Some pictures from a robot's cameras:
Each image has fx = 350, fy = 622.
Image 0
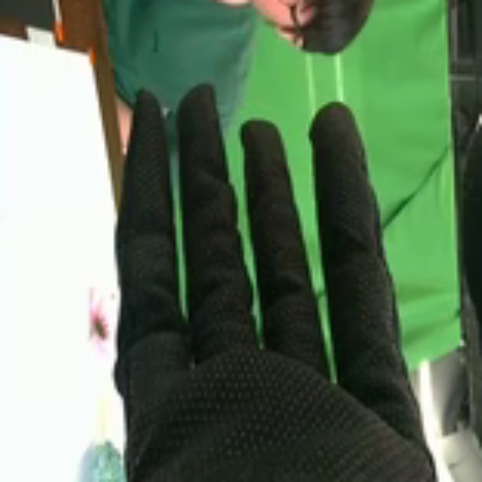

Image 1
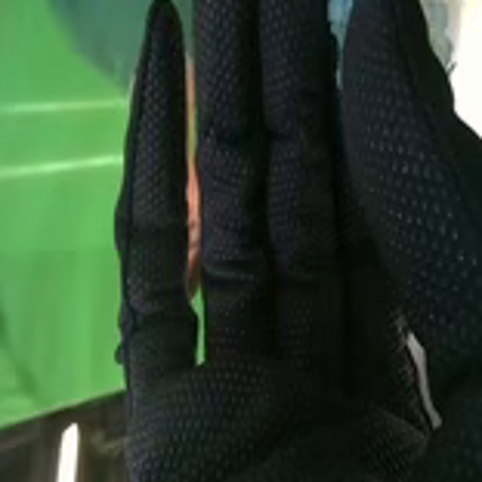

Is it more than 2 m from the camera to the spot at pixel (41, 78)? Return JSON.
{"answer": false}
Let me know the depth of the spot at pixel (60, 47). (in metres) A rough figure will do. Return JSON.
{"answer_m": 1.1}
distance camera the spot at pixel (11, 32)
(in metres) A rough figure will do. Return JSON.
{"answer_m": 1.1}
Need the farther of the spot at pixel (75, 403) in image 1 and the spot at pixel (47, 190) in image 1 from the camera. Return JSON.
{"answer": "spot at pixel (75, 403) in image 1"}
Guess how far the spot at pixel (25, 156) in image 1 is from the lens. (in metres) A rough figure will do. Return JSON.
{"answer_m": 1.2}
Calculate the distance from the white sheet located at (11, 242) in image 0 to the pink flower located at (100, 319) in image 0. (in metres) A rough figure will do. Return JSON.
{"answer_m": 0.1}
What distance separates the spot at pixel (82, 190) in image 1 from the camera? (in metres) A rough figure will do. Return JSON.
{"answer_m": 1.3}
